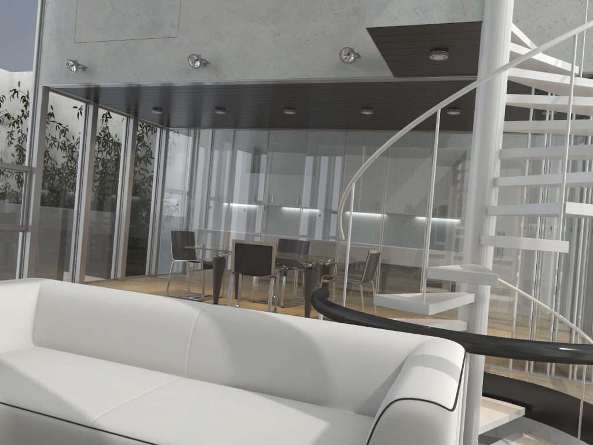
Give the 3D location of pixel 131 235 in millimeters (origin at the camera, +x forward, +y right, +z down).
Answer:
(8731, -2801, 222)

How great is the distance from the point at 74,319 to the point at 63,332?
0.32 feet

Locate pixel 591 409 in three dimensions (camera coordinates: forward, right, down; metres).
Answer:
(3.86, 2.22, 1.41)

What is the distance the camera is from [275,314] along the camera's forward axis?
257 centimetres

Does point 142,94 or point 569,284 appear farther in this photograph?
point 142,94

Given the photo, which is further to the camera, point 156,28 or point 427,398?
point 156,28

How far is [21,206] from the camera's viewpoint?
6621mm

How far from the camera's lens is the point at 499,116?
3518mm

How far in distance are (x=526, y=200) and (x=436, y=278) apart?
9.08 ft

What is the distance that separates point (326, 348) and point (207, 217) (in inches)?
267

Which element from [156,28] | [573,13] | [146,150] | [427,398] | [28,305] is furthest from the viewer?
[146,150]

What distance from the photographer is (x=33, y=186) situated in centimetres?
666

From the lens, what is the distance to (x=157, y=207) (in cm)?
924

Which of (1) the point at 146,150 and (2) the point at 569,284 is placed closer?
(2) the point at 569,284

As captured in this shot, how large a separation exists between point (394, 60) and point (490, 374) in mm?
2909

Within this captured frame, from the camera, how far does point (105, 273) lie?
8195 mm

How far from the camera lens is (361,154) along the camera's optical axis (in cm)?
798

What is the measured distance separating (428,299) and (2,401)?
2180 millimetres

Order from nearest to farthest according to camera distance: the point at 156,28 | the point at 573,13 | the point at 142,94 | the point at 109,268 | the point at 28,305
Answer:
the point at 28,305
the point at 573,13
the point at 156,28
the point at 142,94
the point at 109,268

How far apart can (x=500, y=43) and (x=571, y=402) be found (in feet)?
9.17

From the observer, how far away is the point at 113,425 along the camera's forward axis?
6.32 feet

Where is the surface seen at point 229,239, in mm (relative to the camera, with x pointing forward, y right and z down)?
(8764, -1151, 282)

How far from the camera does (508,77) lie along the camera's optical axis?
3.67 m
